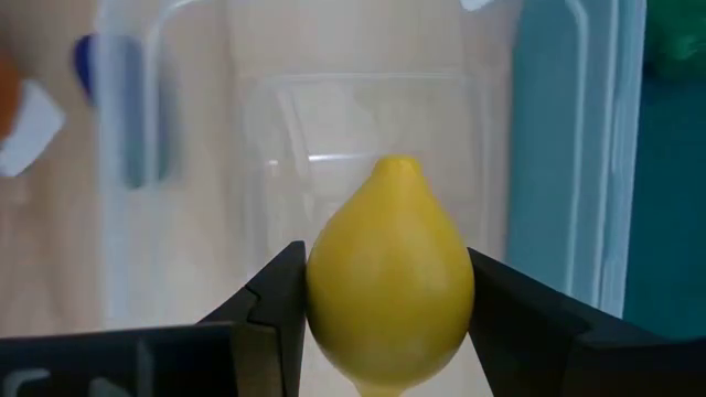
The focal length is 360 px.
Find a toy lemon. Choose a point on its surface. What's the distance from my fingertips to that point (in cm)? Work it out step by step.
Where the fingertips would meet: pixel (384, 262), depth ≈ 10.9 cm
Toy lemon: pixel (391, 274), depth ≈ 7.9 cm
Ahead = object depth - fingertip depth = 7.9 - 10.9 = -3.0 cm
Right of the fingertips ≈ -0.1 cm
Down from the fingertips ≈ -0.2 cm
Straight-line distance = sqrt(ahead^2 + right^2 + down^2) = sqrt((-3.0)^2 + (-0.1)^2 + (-0.2)^2) = 3.0 cm
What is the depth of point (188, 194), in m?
0.193
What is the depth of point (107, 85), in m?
0.171
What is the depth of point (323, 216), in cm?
18.4
